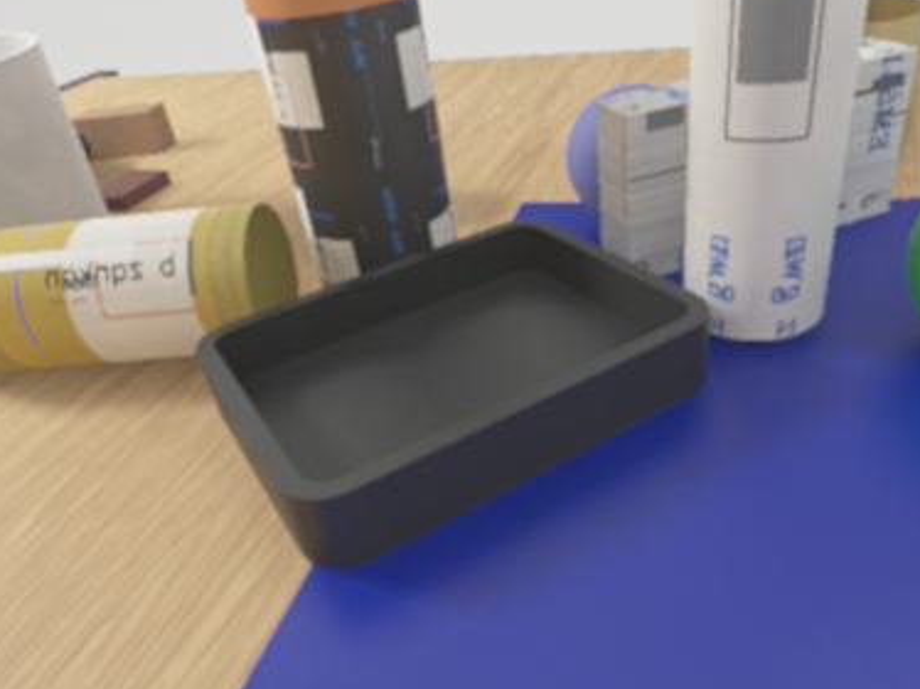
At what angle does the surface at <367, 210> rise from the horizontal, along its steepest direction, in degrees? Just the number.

90

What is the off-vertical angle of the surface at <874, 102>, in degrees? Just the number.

0

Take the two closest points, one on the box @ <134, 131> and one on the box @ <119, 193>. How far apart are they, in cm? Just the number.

6.8

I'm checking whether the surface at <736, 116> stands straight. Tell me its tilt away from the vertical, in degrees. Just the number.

0

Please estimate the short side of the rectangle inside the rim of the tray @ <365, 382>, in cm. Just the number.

11.0

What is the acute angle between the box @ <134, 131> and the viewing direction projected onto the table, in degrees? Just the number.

78

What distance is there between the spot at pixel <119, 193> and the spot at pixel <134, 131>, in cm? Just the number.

12.4

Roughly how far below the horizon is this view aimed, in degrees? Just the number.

31

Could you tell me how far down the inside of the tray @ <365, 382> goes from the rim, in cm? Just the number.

2.1

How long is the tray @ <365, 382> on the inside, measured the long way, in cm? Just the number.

14.6

